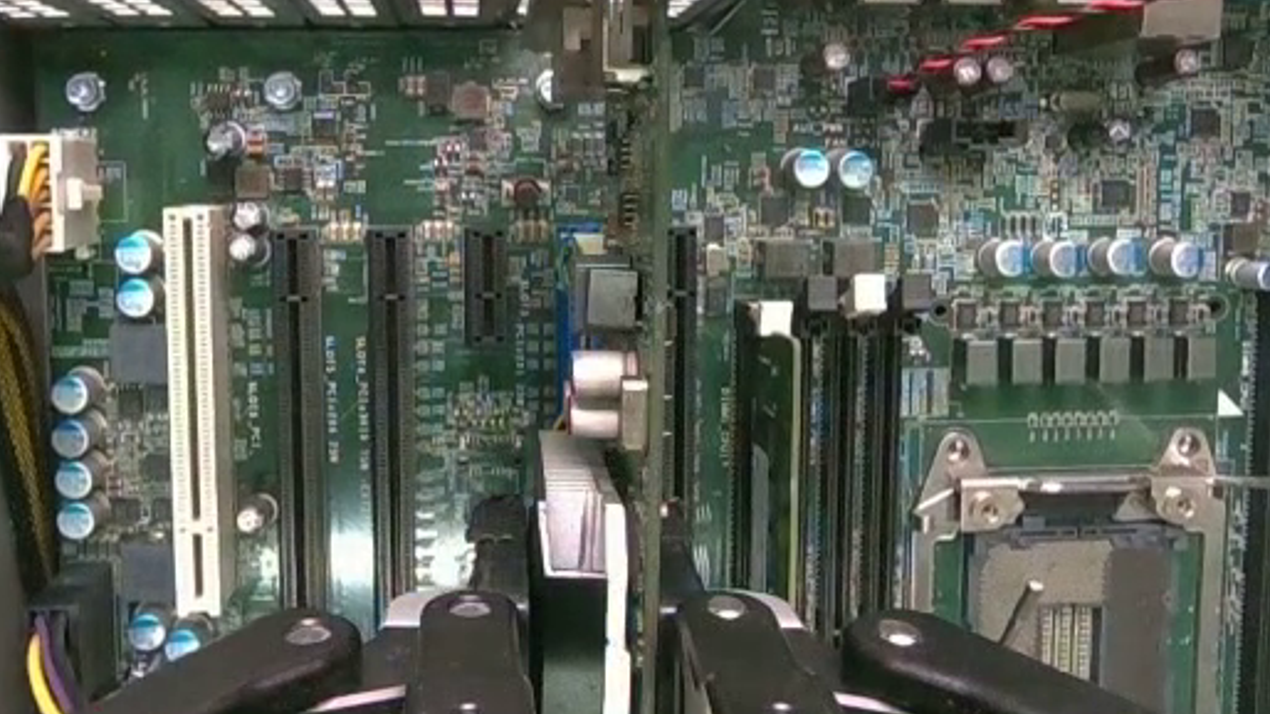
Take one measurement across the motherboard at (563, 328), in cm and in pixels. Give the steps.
True size ≈ 27.5 cm
Endpoints: (47, 302), (1254, 364)
Size in pixels = √((1254 - 47)² + (364 - 302)²) = 1209 px
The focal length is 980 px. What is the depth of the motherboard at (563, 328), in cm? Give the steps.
Depth = focal length × true size / size in pixels = 980 × 27.5 / 1209 = 22.3 cm
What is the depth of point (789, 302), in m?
0.199
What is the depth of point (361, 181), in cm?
21.2
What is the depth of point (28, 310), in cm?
20.5
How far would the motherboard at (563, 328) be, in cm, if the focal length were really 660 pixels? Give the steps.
Depth = focal length × true size / size in pixels = 660 × 27.5 / 1209 = 15.0 cm
